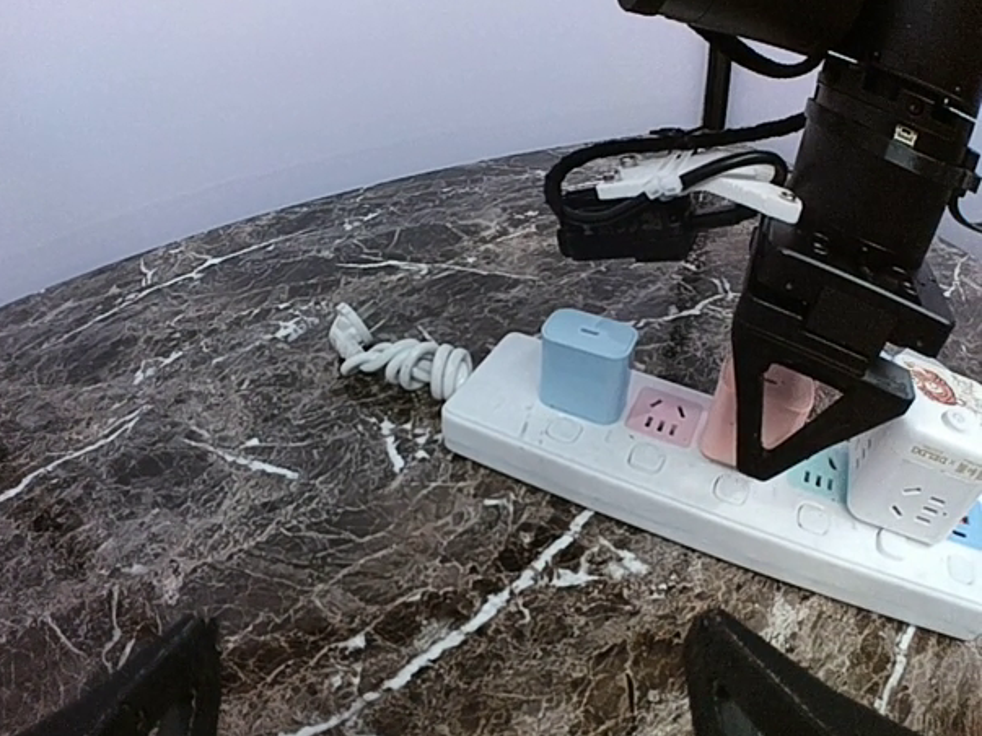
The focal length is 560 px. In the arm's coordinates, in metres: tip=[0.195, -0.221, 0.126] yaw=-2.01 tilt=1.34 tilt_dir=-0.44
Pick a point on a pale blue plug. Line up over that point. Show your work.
Pale blue plug: pixel (585, 347)
Going straight down, the gripper lands: below the image
Offset right in the image ~ 0.056 m
Offset up in the image ~ 0.153 m
Image right, in the arm's axes = (cos(yaw), sin(yaw)) = (cos(-2.01), sin(-2.01)) = (-0.425, -0.905)
Image up, in the arm's axes = (-sin(yaw), cos(yaw)) = (0.905, -0.425)
Move = offset right * image right + offset up * image up = 0.056 * (-0.425, -0.905) + 0.153 * (0.905, -0.425) = (0.115, -0.116) m
Target = tip + move = (0.195, -0.221) + (0.115, -0.116) = (0.310, -0.337) m
Distance to move = sqrt(0.115**2 + (-0.116)**2) = 0.163 m
Lined up before moving (within 0.02 m)? 0.163 >= 0.02, so no
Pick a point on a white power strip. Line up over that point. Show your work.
White power strip: pixel (798, 538)
Going straight down, the gripper lands: below the image
Offset right in the image ~ 0.142 m
Offset up in the image ~ 0.069 m
Image right, in the arm's axes = (cos(yaw), sin(yaw)) = (cos(-2.01), sin(-2.01)) = (-0.425, -0.905)
Image up, in the arm's axes = (-sin(yaw), cos(yaw)) = (0.905, -0.425)
Move = offset right * image right + offset up * image up = 0.142 * (-0.425, -0.905) + 0.069 * (0.905, -0.425) = (0.002, -0.158) m
Target = tip + move = (0.195, -0.221) + (0.002, -0.158) = (0.197, -0.379) m
Distance to move = sqrt(0.002**2 + (-0.158)**2) = 0.158 m
Lined up before moving (within 0.02 m)? 0.158 >= 0.02, so no
